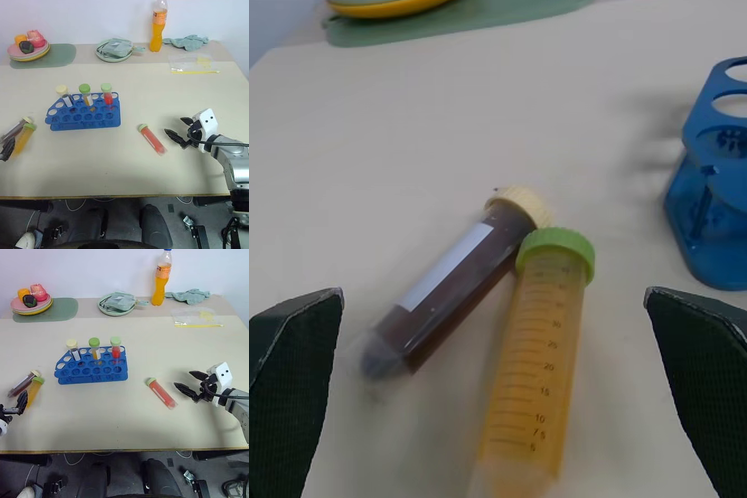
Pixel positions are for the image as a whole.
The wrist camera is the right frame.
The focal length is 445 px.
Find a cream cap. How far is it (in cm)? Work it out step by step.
Pixel: (521, 202)
Endpoints: (494, 194), (551, 215)
Span in pixels = sqrt((551 - 494)^2 + (215 - 194)^2) = 61 px
Actual span ≈ 3.0 cm
Distance from the camera = focal length * actual span / span in pixels = 445 * 3.0 / 61 = 21.9 cm
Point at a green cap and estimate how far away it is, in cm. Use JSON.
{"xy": [559, 244], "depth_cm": 18.4}
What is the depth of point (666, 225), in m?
0.221
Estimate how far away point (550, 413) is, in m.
0.144
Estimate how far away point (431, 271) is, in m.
0.199
